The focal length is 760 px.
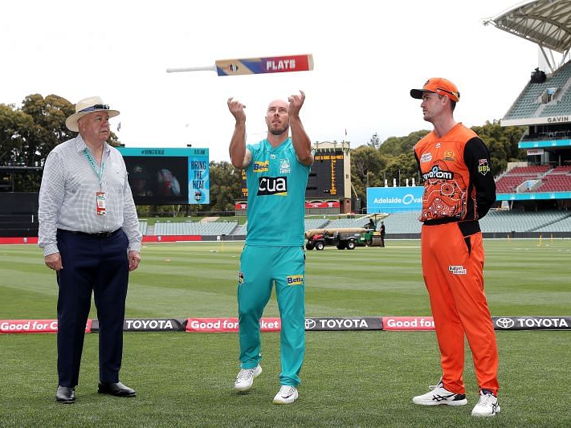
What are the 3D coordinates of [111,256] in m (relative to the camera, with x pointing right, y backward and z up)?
(-1.45, -6.33, -0.35)

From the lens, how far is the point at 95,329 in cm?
997

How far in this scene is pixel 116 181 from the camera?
21.3 ft

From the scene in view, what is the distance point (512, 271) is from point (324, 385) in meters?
18.3

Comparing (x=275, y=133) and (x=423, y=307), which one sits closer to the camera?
(x=275, y=133)

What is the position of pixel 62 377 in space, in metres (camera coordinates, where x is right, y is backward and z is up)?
(-1.78, -6.07, -1.30)

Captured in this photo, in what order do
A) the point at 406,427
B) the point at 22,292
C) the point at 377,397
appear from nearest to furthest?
1. the point at 406,427
2. the point at 377,397
3. the point at 22,292

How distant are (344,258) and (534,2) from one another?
145 ft

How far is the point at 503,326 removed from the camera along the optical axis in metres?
9.79

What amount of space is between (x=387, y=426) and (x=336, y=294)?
1143 cm

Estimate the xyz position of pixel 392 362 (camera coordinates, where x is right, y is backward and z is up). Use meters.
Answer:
(1.07, -7.65, -1.49)

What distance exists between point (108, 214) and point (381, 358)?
3296 mm

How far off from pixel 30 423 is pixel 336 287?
1331 centimetres

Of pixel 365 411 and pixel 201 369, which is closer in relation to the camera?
pixel 365 411

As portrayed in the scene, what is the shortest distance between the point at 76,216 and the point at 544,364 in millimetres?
4600

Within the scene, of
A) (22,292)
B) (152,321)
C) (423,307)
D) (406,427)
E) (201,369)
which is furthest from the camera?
(22,292)

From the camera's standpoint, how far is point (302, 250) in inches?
254

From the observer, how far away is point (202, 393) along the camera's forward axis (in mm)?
6251

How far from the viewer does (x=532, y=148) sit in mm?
79584

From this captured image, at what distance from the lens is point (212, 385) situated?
659cm

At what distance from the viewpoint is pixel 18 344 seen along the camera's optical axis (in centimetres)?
898

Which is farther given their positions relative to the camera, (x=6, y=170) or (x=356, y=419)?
(x=6, y=170)

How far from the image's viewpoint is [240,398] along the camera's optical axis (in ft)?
19.9
